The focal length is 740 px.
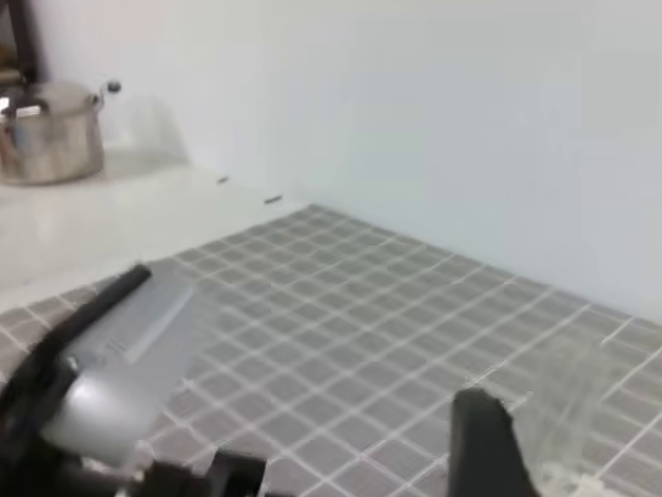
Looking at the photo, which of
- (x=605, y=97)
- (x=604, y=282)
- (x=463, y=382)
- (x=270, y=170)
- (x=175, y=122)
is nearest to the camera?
(x=463, y=382)

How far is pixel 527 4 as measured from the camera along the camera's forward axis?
782 mm

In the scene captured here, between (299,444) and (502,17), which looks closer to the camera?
(299,444)

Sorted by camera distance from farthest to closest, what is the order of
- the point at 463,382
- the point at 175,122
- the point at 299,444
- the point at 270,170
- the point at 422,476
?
the point at 175,122, the point at 270,170, the point at 463,382, the point at 299,444, the point at 422,476

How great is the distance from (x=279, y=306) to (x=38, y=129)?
2.221ft

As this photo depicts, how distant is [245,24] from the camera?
3.744ft

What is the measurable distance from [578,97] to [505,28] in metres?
0.11

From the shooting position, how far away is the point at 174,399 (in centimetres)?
66.2

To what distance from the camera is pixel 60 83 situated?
4.619 ft

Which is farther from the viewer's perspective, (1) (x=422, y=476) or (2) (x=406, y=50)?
(2) (x=406, y=50)

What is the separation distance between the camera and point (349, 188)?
1072mm

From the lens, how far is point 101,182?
130.0 cm

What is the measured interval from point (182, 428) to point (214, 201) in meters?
0.61

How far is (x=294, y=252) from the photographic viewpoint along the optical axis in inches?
37.95

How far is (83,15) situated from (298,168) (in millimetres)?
683

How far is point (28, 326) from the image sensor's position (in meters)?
0.79

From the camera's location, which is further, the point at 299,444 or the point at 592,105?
the point at 592,105

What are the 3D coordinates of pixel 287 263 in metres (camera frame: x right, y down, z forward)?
(-0.055, 0.018, 0.931)

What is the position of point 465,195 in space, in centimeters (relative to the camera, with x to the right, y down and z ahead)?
(16.6, -6.6, 91.4)

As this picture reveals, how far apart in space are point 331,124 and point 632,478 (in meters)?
0.66

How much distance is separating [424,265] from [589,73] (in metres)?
0.29

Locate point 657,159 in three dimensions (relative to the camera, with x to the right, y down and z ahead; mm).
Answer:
(317, -86, 726)

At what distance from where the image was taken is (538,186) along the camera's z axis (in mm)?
834
